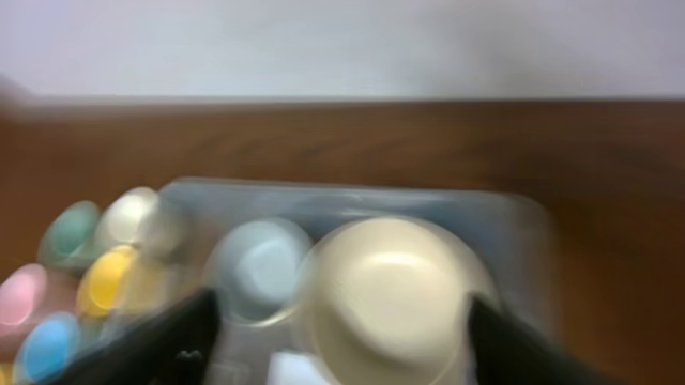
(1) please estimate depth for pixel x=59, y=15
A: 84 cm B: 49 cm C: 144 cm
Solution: B
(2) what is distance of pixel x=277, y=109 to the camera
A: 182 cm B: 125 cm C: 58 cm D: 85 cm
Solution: C
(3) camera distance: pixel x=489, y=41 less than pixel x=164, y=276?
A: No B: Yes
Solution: B
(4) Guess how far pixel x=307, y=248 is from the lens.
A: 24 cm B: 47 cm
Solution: B
